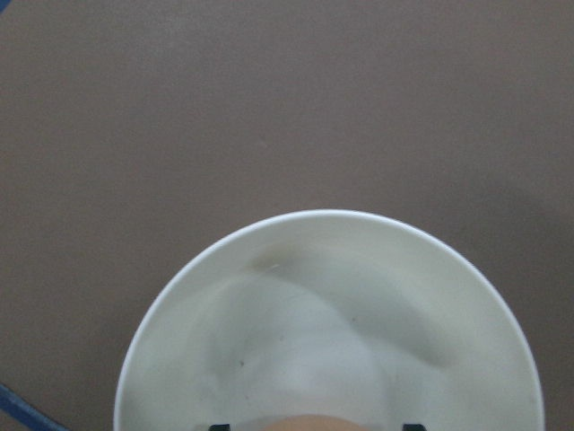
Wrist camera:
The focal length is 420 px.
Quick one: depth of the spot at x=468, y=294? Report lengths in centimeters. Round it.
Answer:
Close to 15 cm.
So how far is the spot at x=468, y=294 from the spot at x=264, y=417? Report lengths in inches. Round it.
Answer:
Around 4 in.
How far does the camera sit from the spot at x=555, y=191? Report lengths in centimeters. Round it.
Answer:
Looks like 18 cm.
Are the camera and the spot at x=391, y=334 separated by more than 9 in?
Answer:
no
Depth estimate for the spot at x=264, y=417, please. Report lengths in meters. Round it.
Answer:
The camera is 0.16 m from the spot at x=264, y=417.
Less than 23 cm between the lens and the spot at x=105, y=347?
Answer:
yes
